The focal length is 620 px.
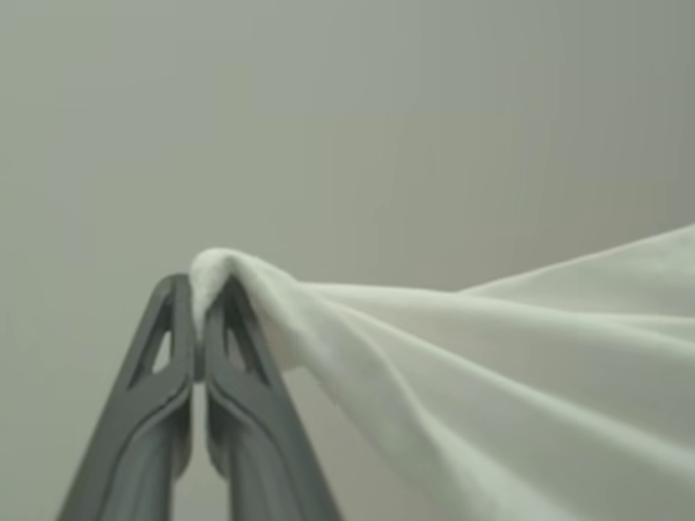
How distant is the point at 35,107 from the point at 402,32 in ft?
0.674

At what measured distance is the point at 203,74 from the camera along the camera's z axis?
0.317 meters

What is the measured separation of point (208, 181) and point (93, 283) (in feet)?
0.294

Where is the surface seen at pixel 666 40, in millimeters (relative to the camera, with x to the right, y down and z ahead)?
(178, -126, 405)

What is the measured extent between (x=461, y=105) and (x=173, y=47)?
16.0cm

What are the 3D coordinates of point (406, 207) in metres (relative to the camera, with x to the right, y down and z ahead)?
(0.029, -0.029, 0.349)

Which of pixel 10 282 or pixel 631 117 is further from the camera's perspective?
pixel 631 117

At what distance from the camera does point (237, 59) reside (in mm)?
321

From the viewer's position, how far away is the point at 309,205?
32.6 cm

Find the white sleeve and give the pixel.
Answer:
[565, 424]

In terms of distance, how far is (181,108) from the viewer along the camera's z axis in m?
0.315

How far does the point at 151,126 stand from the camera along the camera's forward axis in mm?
313

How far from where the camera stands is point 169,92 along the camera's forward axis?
314mm

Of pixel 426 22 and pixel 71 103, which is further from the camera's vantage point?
pixel 426 22

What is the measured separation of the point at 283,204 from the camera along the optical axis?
0.322 meters

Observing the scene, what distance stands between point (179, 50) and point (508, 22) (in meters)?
0.184

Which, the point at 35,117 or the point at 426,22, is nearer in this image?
the point at 35,117

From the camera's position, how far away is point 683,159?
0.410 meters
